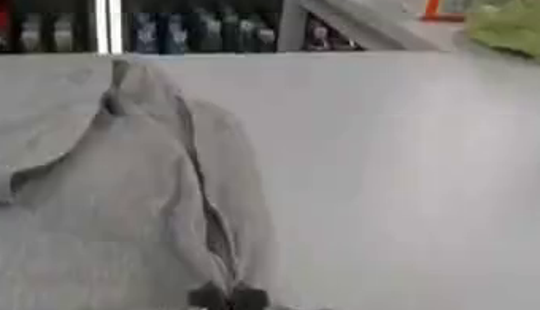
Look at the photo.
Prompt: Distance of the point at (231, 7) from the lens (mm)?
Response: Looks like 1396 millimetres.

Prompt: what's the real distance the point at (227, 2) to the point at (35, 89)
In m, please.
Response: My estimate is 1.100 metres.

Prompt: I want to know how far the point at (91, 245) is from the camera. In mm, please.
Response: 240 millimetres or so.

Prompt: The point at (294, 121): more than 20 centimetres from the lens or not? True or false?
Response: true

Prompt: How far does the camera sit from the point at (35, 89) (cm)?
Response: I'd say 37.7 centimetres.

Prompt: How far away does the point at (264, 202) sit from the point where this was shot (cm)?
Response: I'd estimate 29.1 centimetres.

